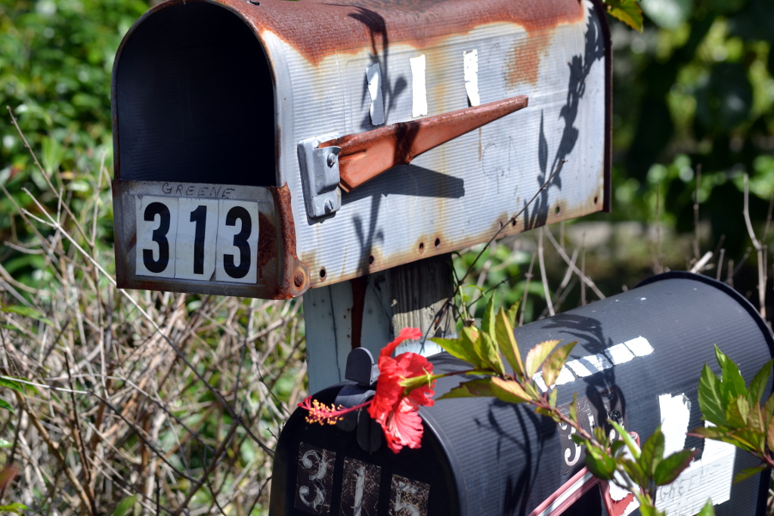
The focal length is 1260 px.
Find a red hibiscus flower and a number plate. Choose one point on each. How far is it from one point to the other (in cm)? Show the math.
Red hibiscus flower: at (391, 396), depth ≈ 91.7 cm
Number plate: at (205, 239), depth ≈ 99.0 cm
Difference across the image ≈ 18.5 cm
Depth difference = 99.0 − 91.7 = 7.3 cm
Distance = √(difference across the image² + depth difference²) = √(18.5² + 7.3²) = 19.9 cm
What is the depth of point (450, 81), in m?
1.083
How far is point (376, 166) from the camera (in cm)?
101.8
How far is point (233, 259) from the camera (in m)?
0.982
